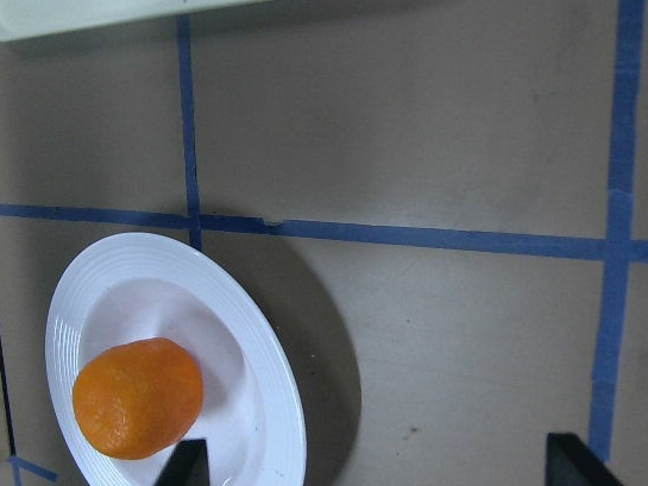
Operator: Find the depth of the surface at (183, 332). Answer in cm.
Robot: 37.6
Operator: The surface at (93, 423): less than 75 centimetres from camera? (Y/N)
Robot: Y
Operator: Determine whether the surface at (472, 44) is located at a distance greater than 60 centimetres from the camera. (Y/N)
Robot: N
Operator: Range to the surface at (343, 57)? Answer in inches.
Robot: 11.5
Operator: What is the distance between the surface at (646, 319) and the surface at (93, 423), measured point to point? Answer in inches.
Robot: 11.8
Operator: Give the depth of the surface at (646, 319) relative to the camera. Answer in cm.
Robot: 24.3
